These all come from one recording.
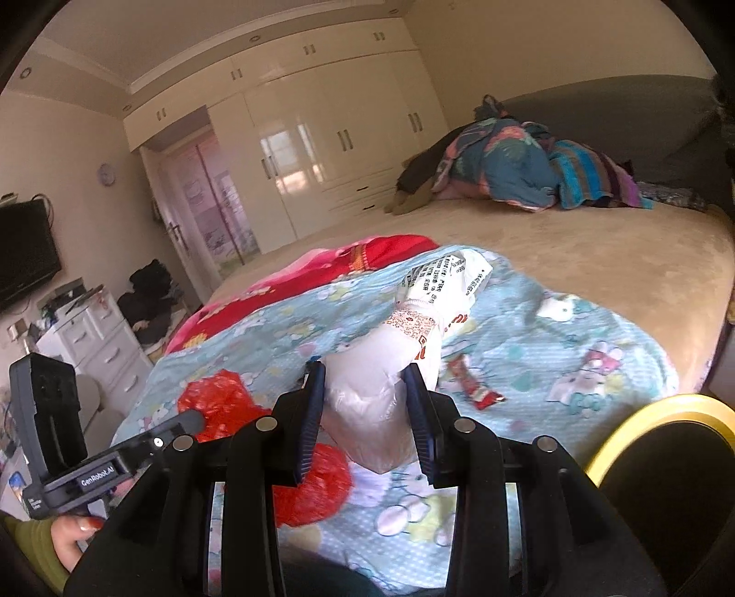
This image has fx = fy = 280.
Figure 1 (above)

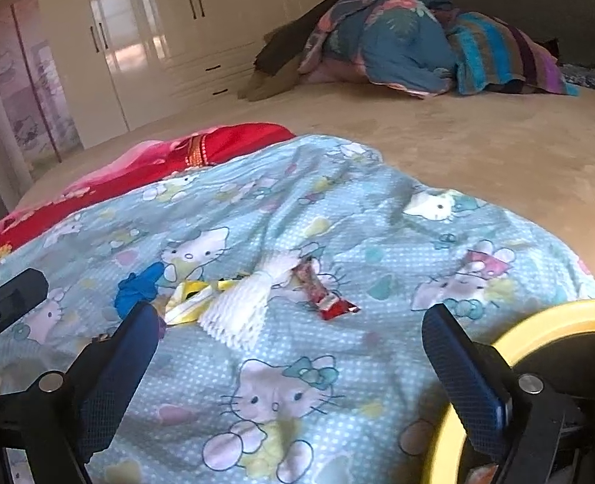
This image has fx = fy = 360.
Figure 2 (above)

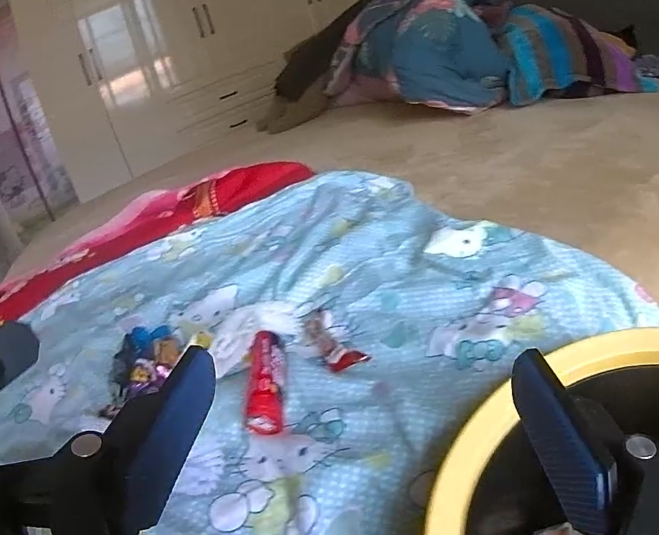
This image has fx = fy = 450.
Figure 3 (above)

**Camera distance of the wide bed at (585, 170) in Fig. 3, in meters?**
0.59

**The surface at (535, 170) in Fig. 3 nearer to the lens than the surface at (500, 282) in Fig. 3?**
No.

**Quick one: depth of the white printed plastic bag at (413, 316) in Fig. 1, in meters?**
0.14

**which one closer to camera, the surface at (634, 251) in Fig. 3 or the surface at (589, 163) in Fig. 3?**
surface at (634, 251) in Fig. 3

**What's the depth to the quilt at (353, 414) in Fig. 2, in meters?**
0.23

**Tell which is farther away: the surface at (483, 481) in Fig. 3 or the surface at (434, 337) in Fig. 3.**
surface at (434, 337) in Fig. 3

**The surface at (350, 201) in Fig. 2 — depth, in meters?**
0.48

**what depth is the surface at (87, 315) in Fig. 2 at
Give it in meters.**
0.38

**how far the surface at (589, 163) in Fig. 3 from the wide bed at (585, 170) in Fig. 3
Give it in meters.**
0.04

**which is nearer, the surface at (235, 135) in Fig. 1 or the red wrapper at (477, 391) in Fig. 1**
red wrapper at (477, 391) in Fig. 1

